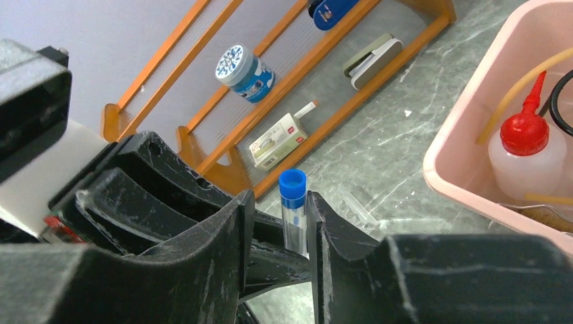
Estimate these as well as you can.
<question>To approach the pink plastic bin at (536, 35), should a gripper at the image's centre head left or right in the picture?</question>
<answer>right</answer>
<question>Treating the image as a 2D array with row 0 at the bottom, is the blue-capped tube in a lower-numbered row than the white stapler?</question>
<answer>yes</answer>
